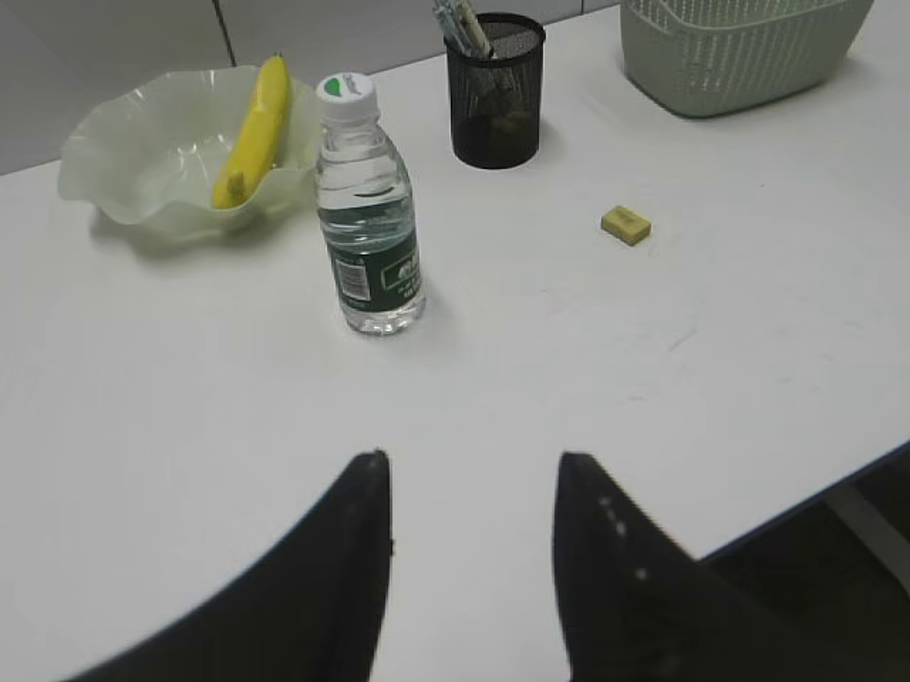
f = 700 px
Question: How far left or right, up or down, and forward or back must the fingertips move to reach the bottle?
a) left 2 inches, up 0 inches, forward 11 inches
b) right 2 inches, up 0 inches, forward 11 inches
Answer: a

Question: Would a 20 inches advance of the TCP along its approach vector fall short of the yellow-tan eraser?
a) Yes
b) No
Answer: b

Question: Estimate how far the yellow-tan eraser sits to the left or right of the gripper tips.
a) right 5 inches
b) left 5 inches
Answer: a

